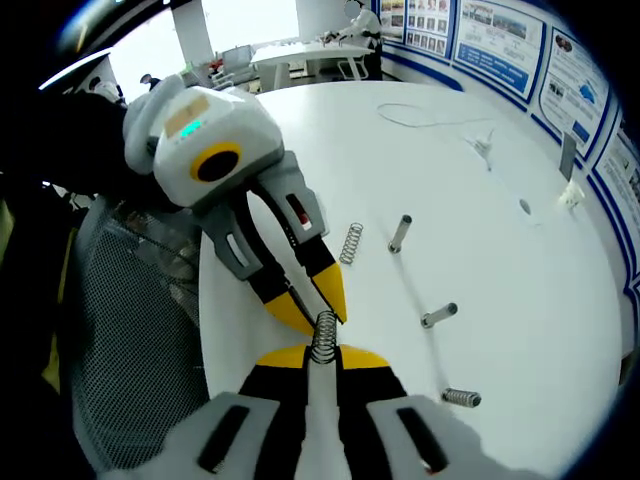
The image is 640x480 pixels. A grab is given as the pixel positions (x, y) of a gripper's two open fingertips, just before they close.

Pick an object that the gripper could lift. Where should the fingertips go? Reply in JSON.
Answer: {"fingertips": [[437, 329], [439, 304]]}

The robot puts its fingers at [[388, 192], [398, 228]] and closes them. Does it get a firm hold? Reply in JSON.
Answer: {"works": false, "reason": "finger_hits_object"}

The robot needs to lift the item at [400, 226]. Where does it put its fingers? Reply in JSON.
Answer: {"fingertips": [[397, 223], [404, 249]]}

